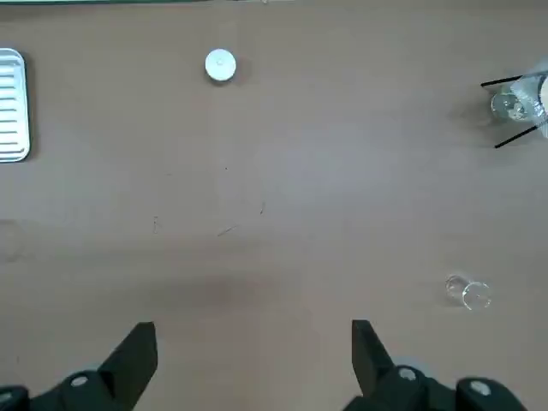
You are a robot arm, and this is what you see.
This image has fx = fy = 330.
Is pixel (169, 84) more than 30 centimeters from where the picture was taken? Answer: yep
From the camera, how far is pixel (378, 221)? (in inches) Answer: Roughly 24.0 inches from the viewpoint.
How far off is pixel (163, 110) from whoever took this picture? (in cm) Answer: It's about 60.1 centimeters away.
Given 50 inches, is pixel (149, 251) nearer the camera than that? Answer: yep
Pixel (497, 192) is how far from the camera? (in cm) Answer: That's 61.1 centimeters.
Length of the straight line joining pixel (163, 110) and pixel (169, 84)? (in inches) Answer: Looks like 1.9 inches.
